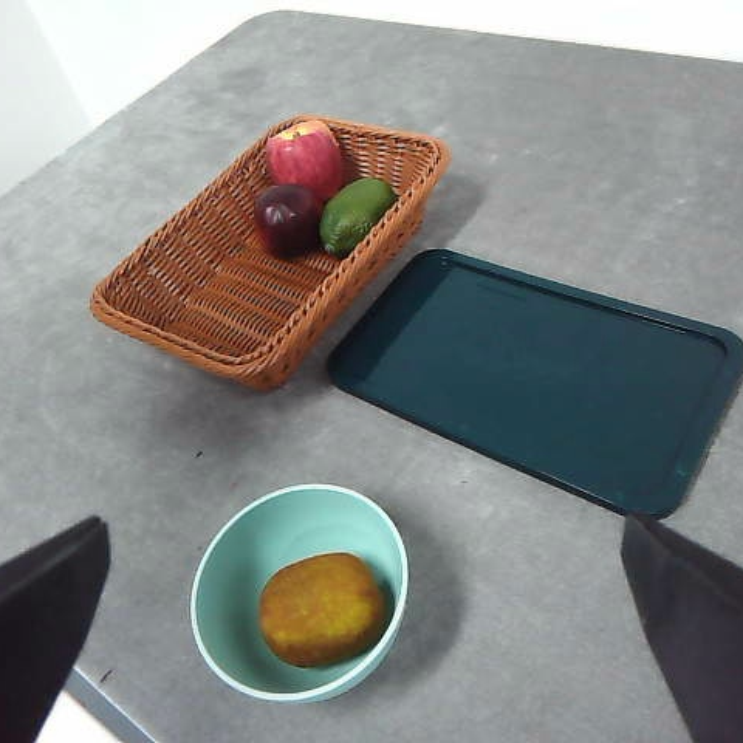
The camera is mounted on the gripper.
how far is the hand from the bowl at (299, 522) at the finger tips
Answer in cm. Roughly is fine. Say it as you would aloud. thirty-one centimetres
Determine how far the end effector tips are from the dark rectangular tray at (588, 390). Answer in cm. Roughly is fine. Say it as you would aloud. thirty-nine centimetres
